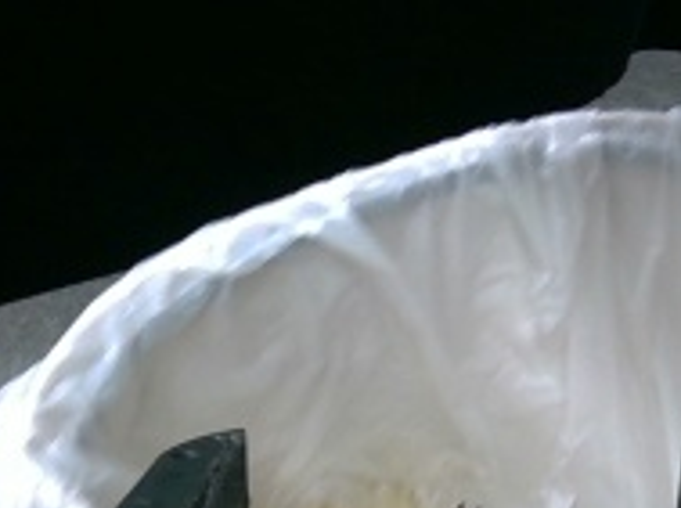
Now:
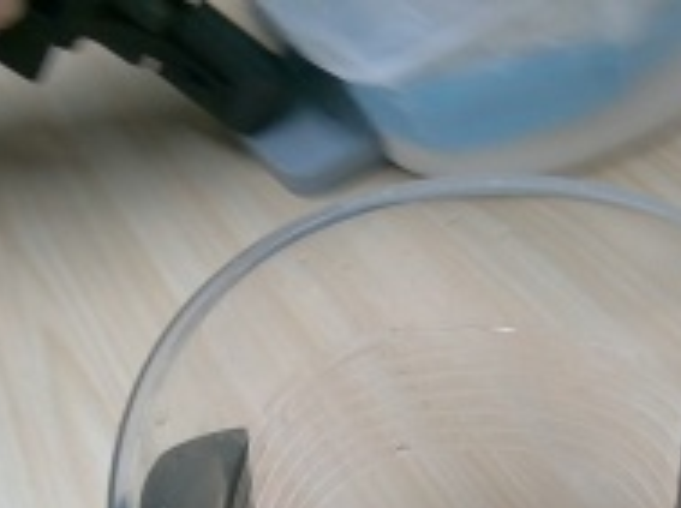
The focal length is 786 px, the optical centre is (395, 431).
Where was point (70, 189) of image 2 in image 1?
out of view
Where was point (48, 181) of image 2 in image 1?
out of view
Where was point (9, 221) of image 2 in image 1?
out of view
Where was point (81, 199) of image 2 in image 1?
out of view
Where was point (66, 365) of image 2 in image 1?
out of view
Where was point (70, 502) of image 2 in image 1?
out of view
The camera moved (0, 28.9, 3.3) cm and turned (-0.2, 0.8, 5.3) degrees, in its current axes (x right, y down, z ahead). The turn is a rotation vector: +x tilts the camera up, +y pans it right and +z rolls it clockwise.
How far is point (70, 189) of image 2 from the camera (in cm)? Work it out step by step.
In image 1: out of view, so can't triangulate
Estimated depth ≈ 27.7 cm
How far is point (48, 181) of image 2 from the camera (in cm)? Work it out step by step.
In image 1: out of view, so can't triangulate
Estimated depth ≈ 28.1 cm
